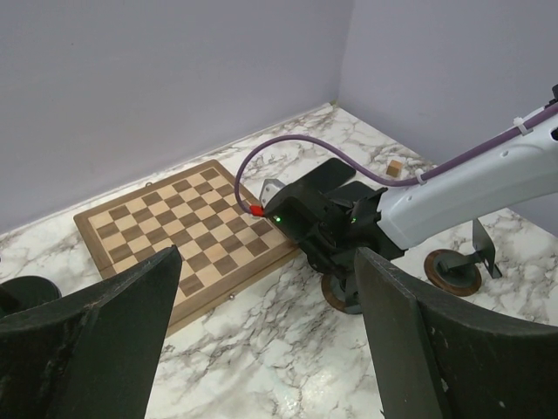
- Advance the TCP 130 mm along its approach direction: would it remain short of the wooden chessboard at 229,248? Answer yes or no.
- Yes.
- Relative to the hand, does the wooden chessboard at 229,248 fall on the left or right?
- Left.
